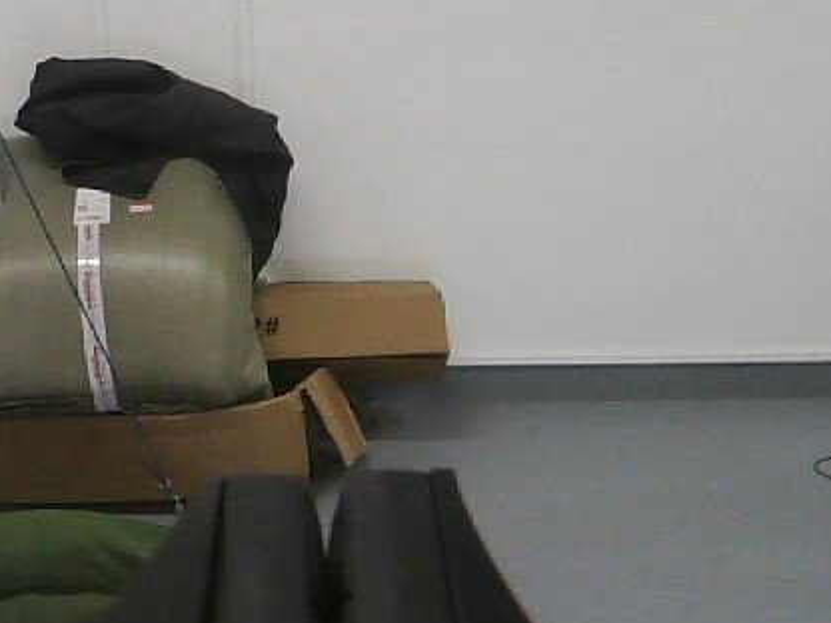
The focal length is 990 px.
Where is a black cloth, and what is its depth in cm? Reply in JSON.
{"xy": [162, 124], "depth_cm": 214.8}
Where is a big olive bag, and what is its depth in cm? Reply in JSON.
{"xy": [122, 282], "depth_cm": 198.0}
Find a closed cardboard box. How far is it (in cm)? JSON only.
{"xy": [350, 322], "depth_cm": 228.5}
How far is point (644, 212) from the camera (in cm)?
249.5
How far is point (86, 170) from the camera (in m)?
2.147
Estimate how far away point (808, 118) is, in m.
2.427
